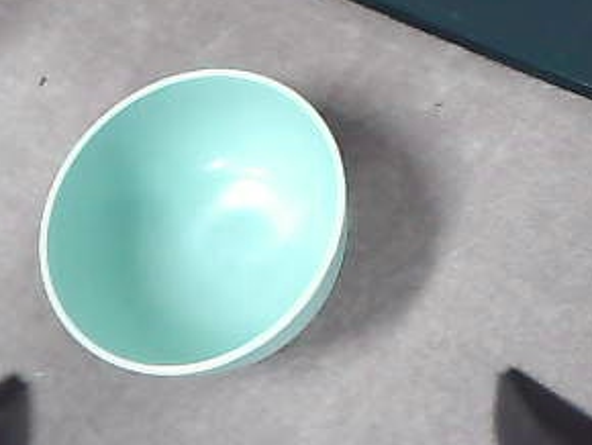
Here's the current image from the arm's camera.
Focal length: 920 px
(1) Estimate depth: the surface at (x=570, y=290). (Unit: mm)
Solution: 341
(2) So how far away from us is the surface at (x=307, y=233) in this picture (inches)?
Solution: 14.5
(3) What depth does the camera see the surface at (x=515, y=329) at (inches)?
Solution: 13.5
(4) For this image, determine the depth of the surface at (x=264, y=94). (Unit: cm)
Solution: 34.7
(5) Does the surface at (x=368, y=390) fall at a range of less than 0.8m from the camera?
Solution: yes
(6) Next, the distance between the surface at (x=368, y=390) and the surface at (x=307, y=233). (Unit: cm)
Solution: 6.5
